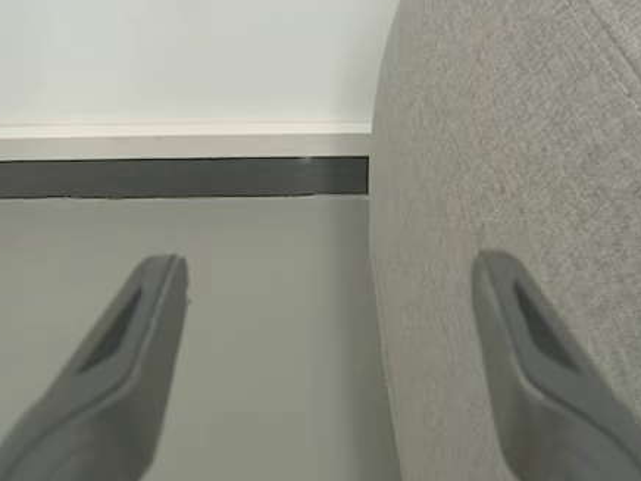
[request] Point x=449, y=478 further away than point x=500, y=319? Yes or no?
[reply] Yes.
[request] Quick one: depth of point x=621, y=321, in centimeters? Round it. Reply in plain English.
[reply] Somewhere near 14 centimetres.
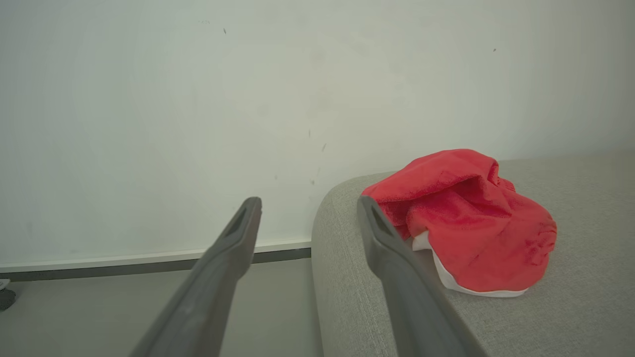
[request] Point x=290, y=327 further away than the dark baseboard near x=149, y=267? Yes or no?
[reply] No.
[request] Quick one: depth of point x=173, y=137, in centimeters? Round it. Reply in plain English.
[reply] Somewhere near 51 centimetres.
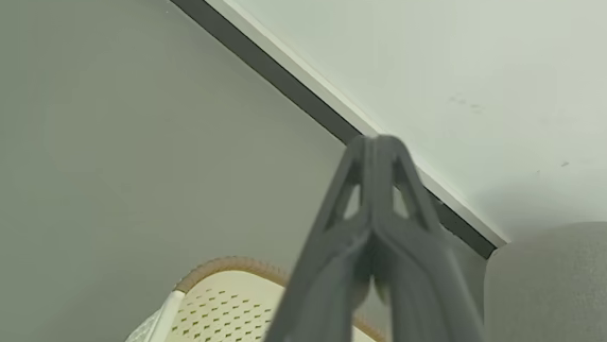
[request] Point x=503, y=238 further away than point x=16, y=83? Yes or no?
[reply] Yes.
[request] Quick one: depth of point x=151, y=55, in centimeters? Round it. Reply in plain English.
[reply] Somewhere near 66 centimetres.
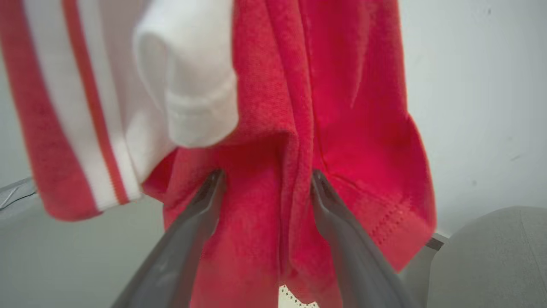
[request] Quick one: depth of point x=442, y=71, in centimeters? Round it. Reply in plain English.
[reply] Somewhere near 43 centimetres.
